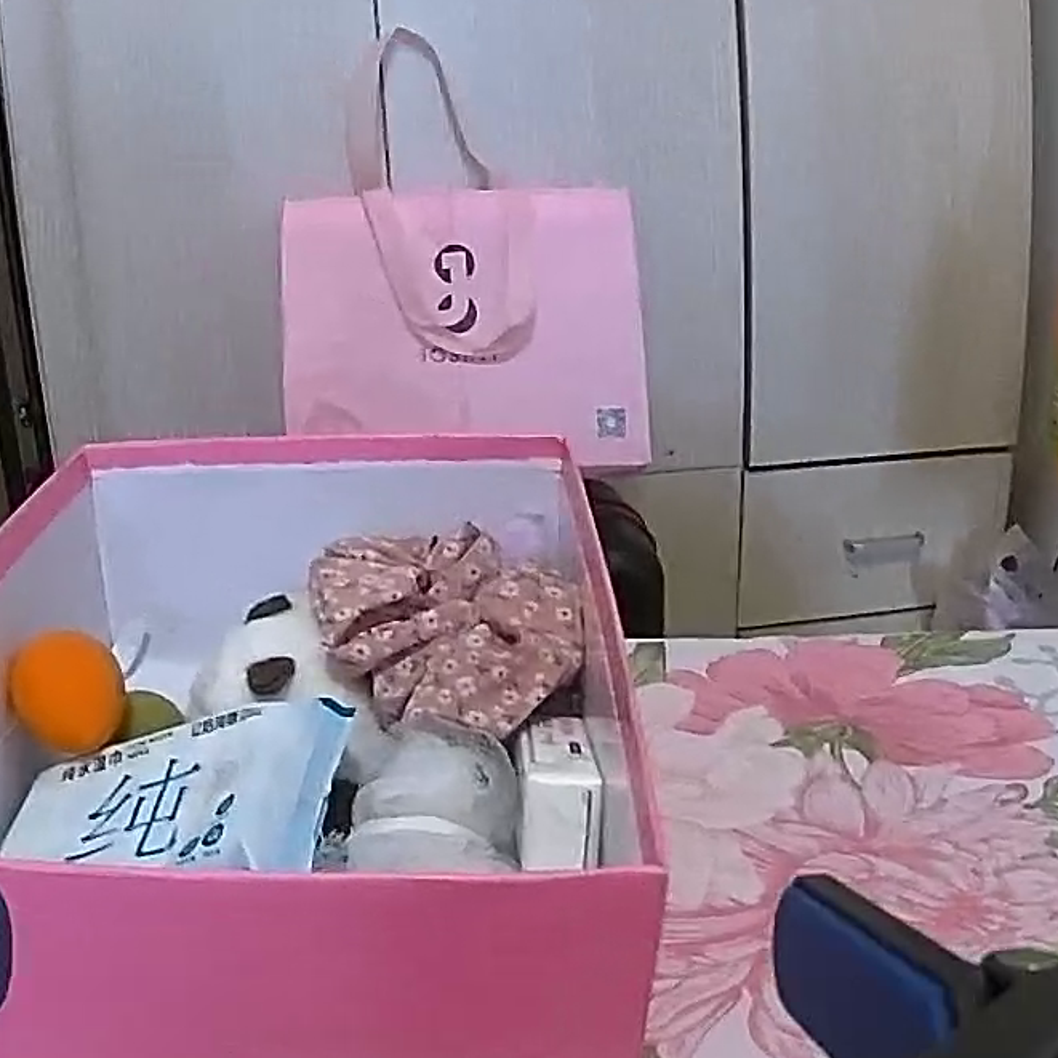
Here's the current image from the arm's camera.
Which vertical edge of the picture, right or left, is furthest from the orange ball?
a) left
b) right
Answer: b
The orange ball is not as close as the panda plush to which side edge of the photo, left or right?
a) right
b) left
Answer: a
Excluding the object nearer the left edge of the view, which one remains, the pink floral scrunchie or the panda plush?
a) the pink floral scrunchie
b) the panda plush
Answer: a
